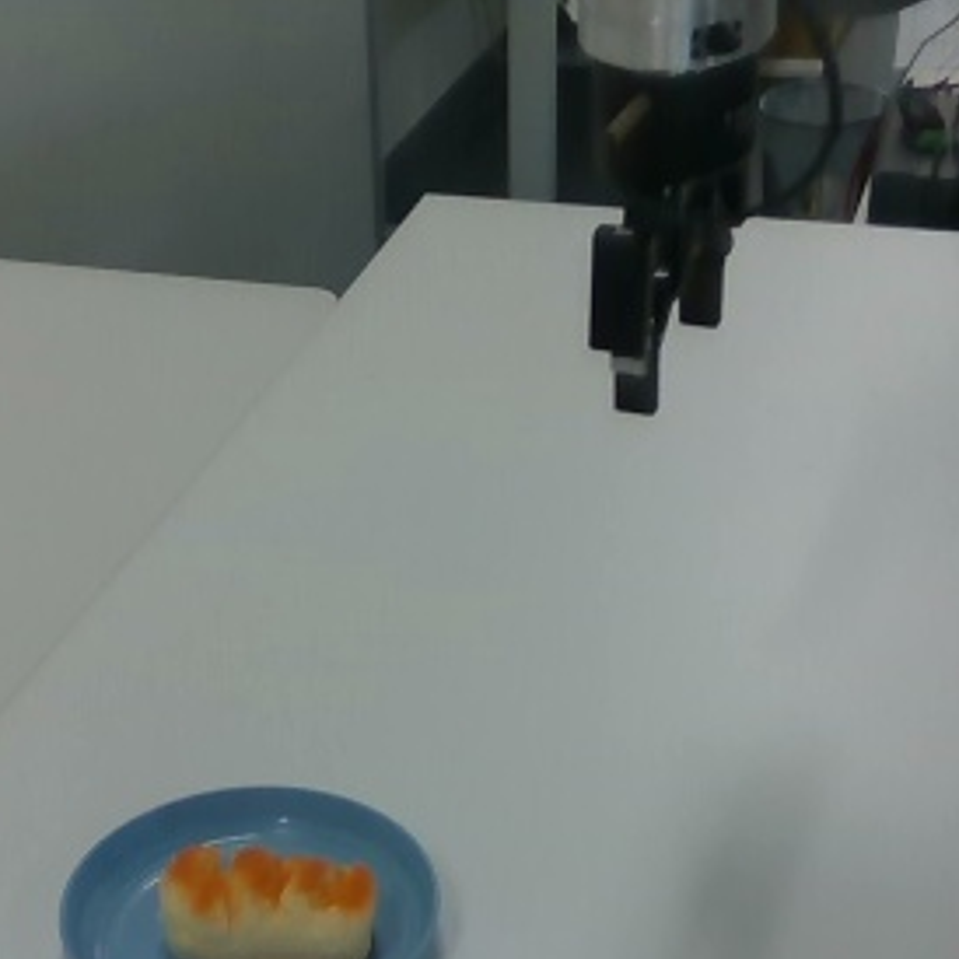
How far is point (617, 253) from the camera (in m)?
0.978
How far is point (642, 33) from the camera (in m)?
0.933
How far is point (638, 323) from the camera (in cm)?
99.0
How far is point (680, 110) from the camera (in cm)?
95.8
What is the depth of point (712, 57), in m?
0.937
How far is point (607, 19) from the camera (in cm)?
94.0
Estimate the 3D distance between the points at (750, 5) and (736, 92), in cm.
4.1
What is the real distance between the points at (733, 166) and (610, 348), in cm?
9.8
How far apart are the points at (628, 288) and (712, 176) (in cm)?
6.3
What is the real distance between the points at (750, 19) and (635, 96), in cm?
5.9
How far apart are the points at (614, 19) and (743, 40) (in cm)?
5.8
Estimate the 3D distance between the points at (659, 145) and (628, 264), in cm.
5.4
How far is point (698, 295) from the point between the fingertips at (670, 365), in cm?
4.6
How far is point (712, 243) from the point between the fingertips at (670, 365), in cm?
6.3
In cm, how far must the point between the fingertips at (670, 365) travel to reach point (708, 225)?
7.1
